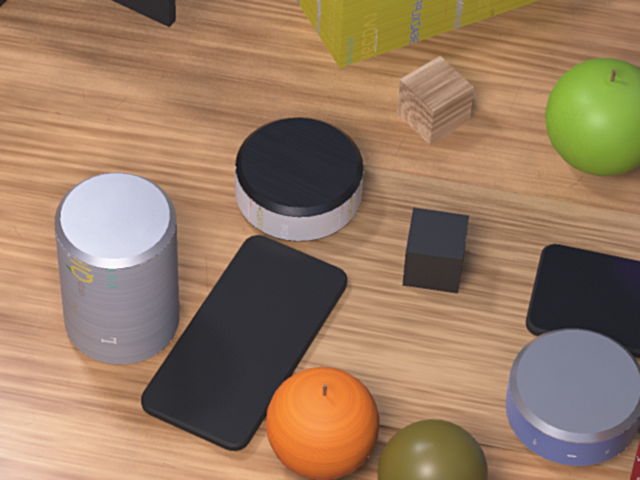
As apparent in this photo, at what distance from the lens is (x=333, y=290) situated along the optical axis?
4.893 ft

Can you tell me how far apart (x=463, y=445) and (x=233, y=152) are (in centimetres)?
31.4

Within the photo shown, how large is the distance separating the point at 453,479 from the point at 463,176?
28.4 centimetres

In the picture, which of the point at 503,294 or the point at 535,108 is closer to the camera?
the point at 503,294

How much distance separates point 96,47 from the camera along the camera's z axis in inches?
64.07

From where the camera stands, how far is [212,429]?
142.4 cm

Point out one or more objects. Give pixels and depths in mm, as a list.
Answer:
- phone [244, 342]: 1464 mm
- cube [435, 100]: 1559 mm

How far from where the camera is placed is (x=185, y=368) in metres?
1.451

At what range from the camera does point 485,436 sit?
4.713ft

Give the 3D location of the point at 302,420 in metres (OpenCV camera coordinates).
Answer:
(-0.010, 0.107, 1.370)

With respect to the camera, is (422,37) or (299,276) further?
(422,37)

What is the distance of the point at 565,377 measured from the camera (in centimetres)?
142.3

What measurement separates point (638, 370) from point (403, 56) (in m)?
0.323

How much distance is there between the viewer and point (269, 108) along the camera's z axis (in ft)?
5.241

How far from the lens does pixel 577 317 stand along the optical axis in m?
1.484

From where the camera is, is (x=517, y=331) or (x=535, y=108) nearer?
(x=517, y=331)

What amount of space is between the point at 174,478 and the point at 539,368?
23.5cm

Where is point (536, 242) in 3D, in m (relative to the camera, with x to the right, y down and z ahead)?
(0.144, 0.002, 1.530)
